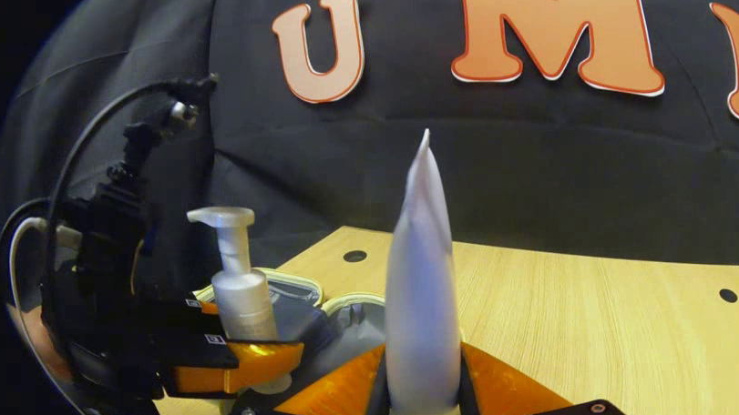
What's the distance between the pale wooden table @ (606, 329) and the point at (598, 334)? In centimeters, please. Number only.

2.0

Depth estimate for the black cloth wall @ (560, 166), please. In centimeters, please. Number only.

42.5

